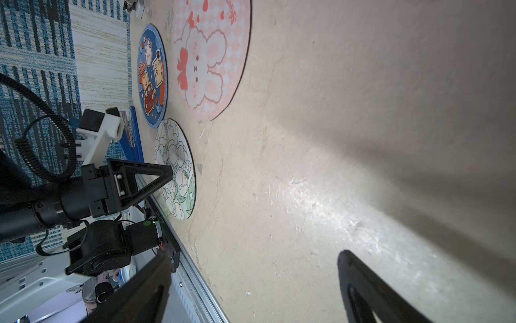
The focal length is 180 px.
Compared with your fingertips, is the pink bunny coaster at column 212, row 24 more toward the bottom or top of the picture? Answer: top
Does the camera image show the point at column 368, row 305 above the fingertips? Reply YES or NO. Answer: NO
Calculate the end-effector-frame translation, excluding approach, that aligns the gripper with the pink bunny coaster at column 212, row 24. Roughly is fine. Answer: left 52 mm, up 126 mm
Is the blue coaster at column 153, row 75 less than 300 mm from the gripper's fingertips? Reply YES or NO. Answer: NO
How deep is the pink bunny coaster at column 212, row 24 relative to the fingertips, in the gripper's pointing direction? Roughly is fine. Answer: 193 mm
